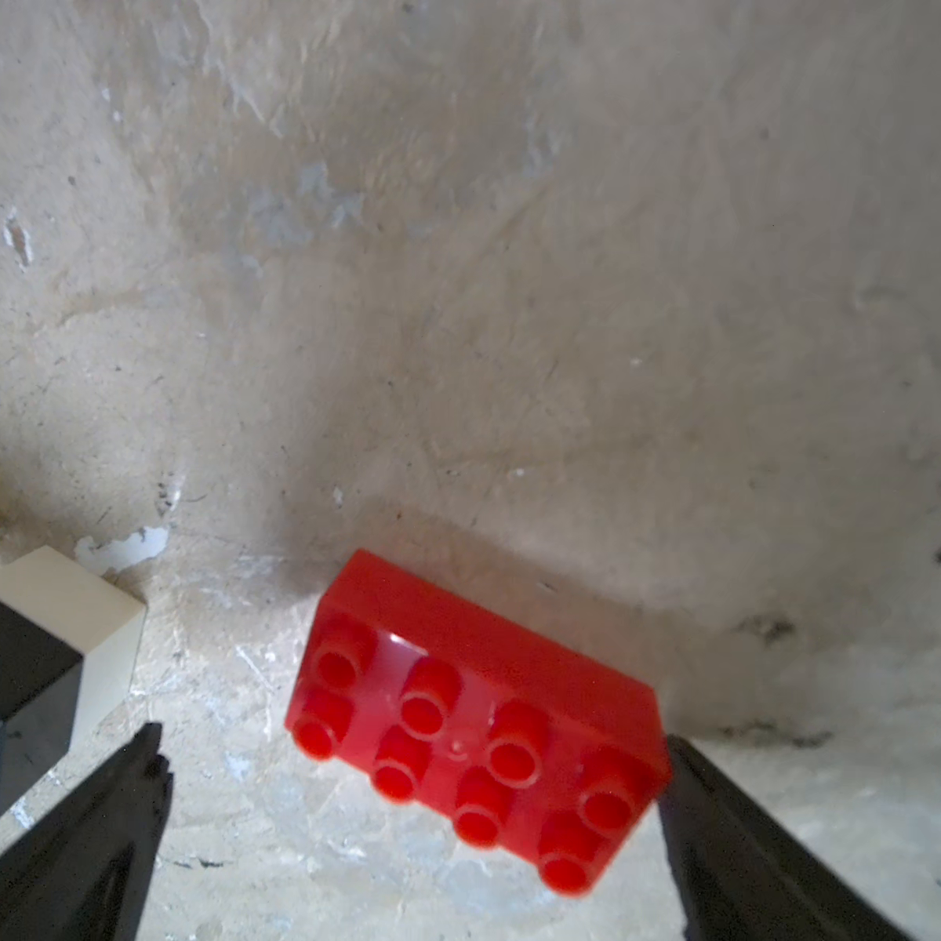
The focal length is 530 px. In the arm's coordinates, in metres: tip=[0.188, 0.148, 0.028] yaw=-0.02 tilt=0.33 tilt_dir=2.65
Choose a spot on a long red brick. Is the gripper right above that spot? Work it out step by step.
Long red brick: pixel (473, 721)
Going straight down, the gripper lands at: (404, 767)
Error right in the image ≈ 0.012 m
Error up in the image ≈ 0.010 m
Image right, in the arm's axes = (cos(yaw), sin(yaw)) = (cos(-0.02), sin(-0.02)) = (1.000, -0.020)
Image up, in the arm's axes = (-sin(yaw), cos(yaw)) = (0.020, 1.000)
Move = error right × image right + error up × image up = 0.012 × (1.000, -0.020) + 0.010 × (0.020, 1.000) = (0.012, 0.010) m
Target = tip + move = (0.188, 0.148) + (0.012, 0.010) = (0.200, 0.158) m
Length of the move = √(0.012² + 0.010²) = 0.016 m
Lined up (within 0.02 m)? 0.016 < 0.02, so yes
